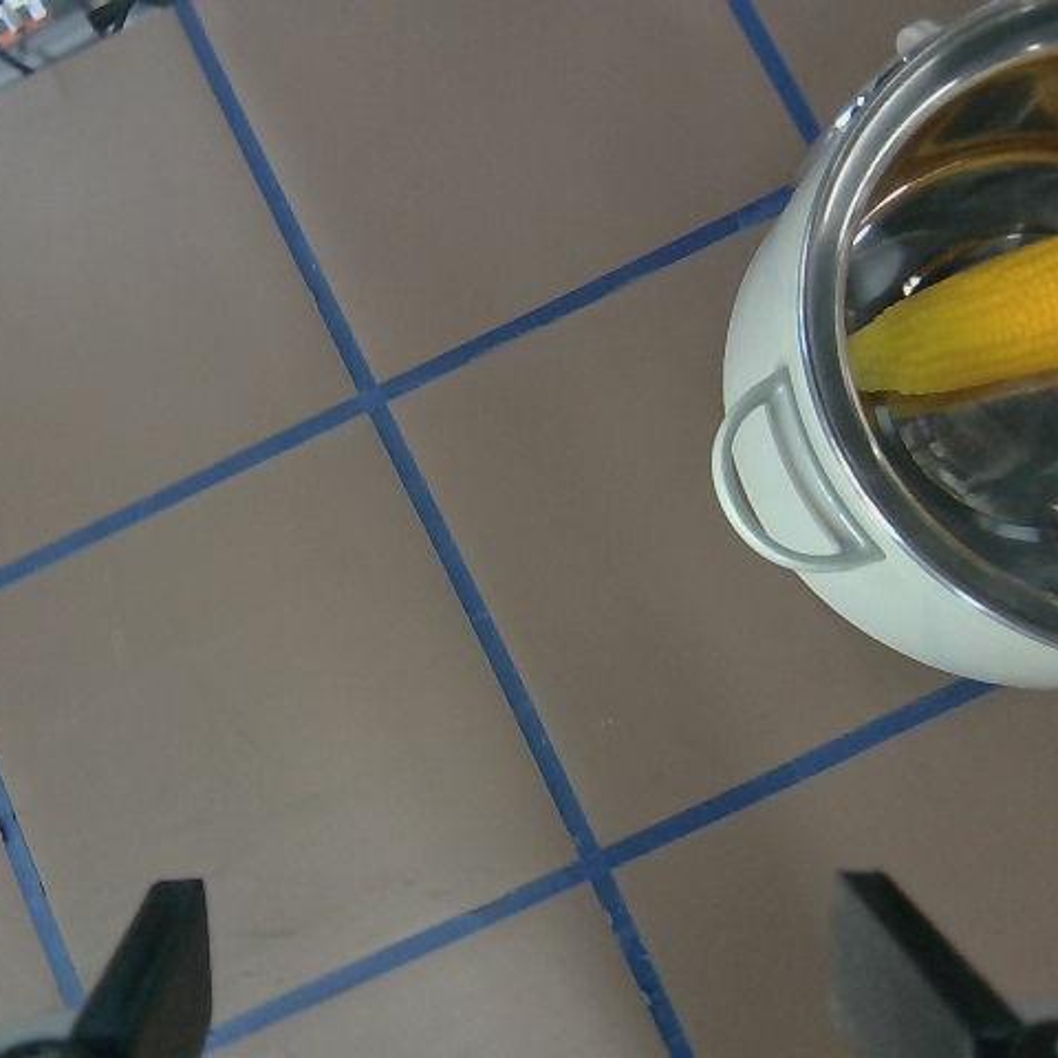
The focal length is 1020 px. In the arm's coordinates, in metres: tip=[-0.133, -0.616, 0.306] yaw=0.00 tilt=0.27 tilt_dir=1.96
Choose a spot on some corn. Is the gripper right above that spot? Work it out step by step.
Corn: at (1039, 309)
Where the gripper would land: (531, 754)
Error right in the image ≈ 0.189 m
Error up in the image ≈ 0.164 m
Image right, in the arm's axes = (cos(yaw), sin(yaw)) = (cos(0.00), sin(0.00)) = (1.000, 0.000)
Image up, in the arm's axes = (-sin(yaw), cos(yaw)) = (0.000, 1.000)
Move = error right * image right + error up * image up = 0.189 * (1.000, 0.000) + 0.164 * (0.000, 1.000) = (0.189, 0.164) m
Target = tip + move = (-0.133, -0.616) + (0.189, 0.164) = (0.056, -0.452) m
Length of the move = sqrt(0.189^2 + 0.164^2) = 0.250 m
Lined up (within 0.02 m)? 0.250 >= 0.02, so no
